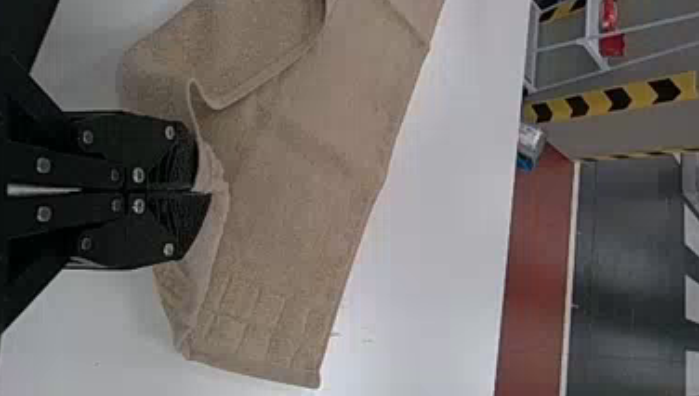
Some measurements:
Going straight from the surface at (367, 348) to the surface at (463, 188) covers 25.1 cm.
Of the surface at (307, 56) and the surface at (590, 136), the one nearer the lens is the surface at (307, 56).
In the real scene, the surface at (595, 361) and the surface at (116, 140) are separated by 370.7 cm, point to point.
